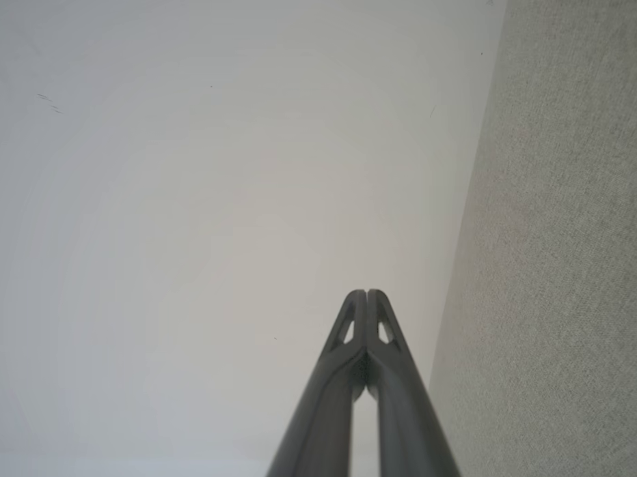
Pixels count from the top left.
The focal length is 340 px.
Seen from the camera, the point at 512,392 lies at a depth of 0.235 m.
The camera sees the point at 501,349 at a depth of 0.256 m.
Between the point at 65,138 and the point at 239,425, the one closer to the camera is the point at 65,138.
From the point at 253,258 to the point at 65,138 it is 0.327 m.
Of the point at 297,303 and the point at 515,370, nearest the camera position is the point at 515,370.
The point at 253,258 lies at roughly 0.613 m from the camera.
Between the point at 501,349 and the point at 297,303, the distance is 0.427 m.
